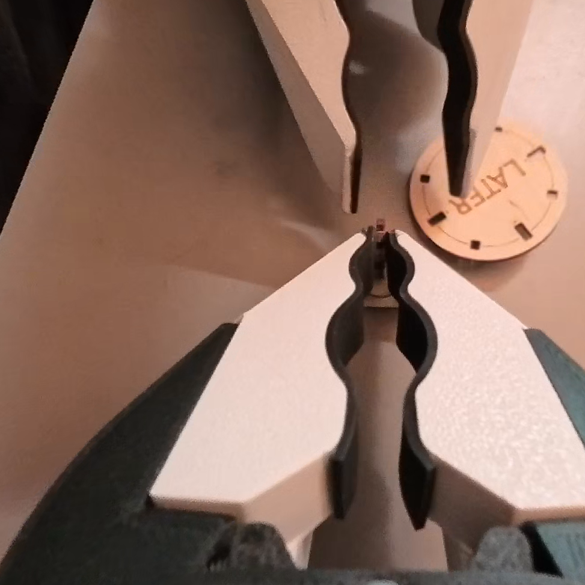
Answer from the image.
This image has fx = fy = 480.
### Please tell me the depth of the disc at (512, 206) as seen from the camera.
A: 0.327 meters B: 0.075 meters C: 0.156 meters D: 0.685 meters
C

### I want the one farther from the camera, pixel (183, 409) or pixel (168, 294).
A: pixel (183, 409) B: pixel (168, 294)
B

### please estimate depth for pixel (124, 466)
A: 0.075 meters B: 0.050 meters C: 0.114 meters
A

